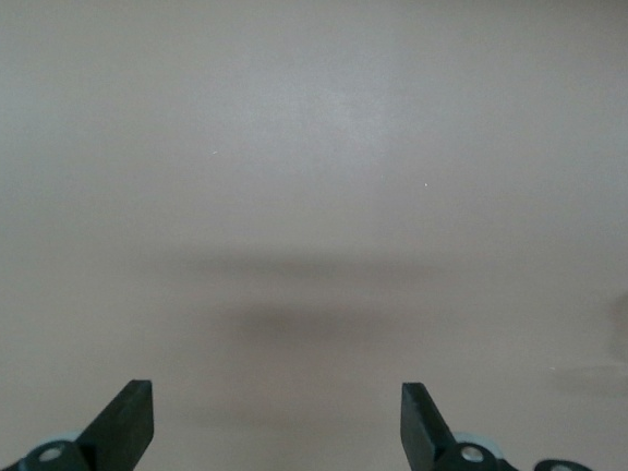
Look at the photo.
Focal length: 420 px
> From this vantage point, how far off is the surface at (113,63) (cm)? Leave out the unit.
52
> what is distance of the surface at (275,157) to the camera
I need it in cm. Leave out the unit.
54
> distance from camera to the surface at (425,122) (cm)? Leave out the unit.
53
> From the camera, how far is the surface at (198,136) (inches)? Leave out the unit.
21
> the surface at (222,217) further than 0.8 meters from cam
No
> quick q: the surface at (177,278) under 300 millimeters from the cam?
No
